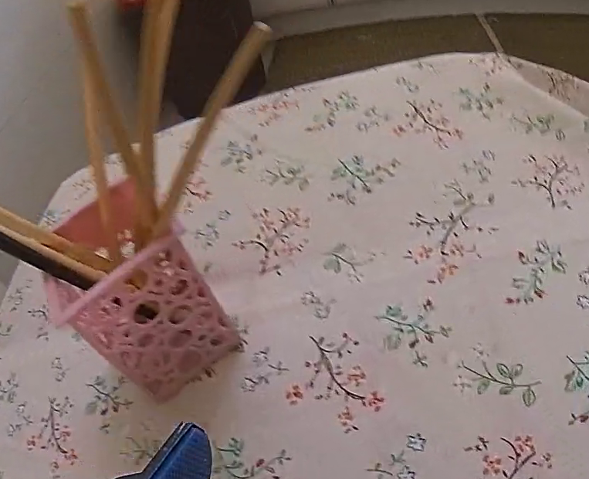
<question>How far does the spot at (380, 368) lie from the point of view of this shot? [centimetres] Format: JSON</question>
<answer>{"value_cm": 25.0}</answer>
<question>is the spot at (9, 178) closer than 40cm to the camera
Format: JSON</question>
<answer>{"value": false}</answer>
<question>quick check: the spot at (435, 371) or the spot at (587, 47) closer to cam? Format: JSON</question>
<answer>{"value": "spot at (435, 371)"}</answer>
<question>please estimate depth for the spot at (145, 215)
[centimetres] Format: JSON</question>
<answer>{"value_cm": 21.1}</answer>
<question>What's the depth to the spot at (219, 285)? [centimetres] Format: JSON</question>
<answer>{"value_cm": 32.1}</answer>
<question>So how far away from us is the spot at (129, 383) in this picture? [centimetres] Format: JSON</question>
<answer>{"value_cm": 29.0}</answer>
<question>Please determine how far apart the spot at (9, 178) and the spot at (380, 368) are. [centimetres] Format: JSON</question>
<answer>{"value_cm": 58.7}</answer>
